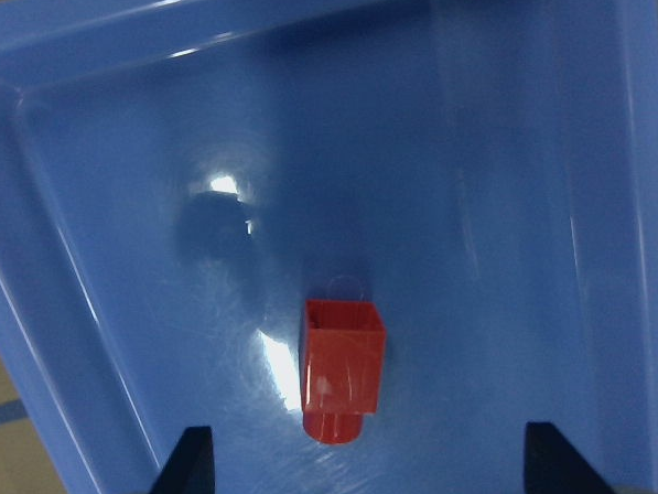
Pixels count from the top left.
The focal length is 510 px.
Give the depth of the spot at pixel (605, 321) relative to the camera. Close to 0.237 metres.
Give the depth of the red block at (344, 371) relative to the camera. Close to 0.204 metres.
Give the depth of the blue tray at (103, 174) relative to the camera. Close to 0.205 metres.
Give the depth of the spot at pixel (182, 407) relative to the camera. Close to 0.235 metres.
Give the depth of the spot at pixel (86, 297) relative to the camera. Close to 0.217 metres.
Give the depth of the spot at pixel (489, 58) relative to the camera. Close to 0.208 metres.
